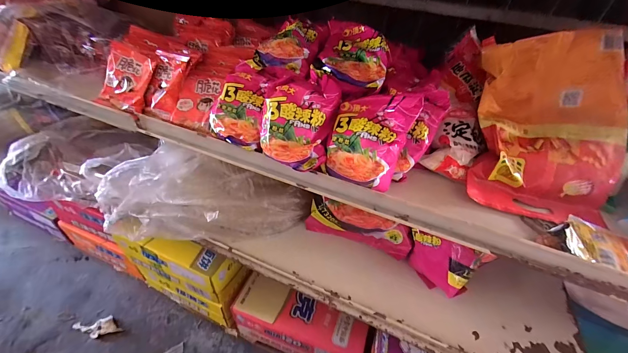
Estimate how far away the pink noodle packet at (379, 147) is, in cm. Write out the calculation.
Endpoints: (412, 93), (377, 191)
True size ≈ 15.4 cm
Size in pixels = √((412 - 377)² + (191 - 93)²) = 104 px
Focal length ≈ 270 px
Distance from the camera = focal length · true size / size in pixels = 270 · 15.4 / 104 = 40.0 cm
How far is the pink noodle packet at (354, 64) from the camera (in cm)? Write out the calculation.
Endpoints: (344, 21), (344, 100)
True size ≈ 13.4 cm
Size in pixels = 100 - 21 = 79 px
Distance from the camera = focal length · true size / size in pixels = 270 · 13.4 / 79 = 45.8 cm
